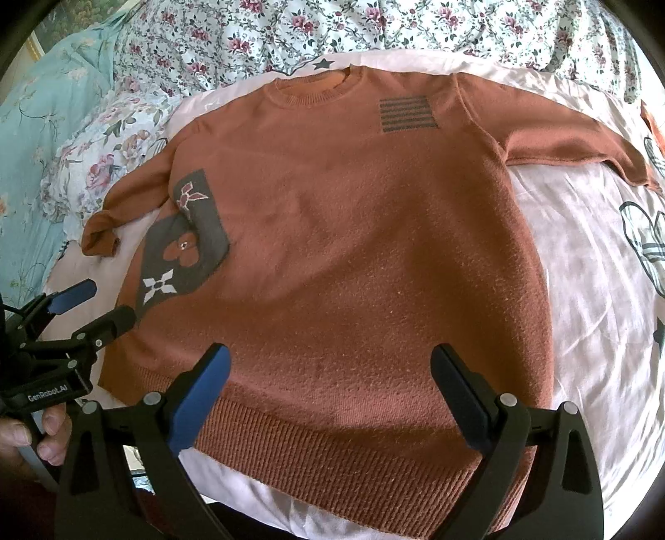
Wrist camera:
> Check whether the distance from the camera to the surface at x=403, y=185 is below 0.1 m. Return a boolean.
false
> 0.13 m — is the surface at x=365, y=163 closer than that to the camera? Return a boolean.
false
> How far off is the surface at x=365, y=163 from the surface at x=257, y=82? No need to be exact.
0.37 m
> Let me know the depth of the surface at x=257, y=82. No need to be exact.
0.41 m
> Looking at this photo, what's the depth of the surface at x=426, y=456? No need to be exact.
0.12 m
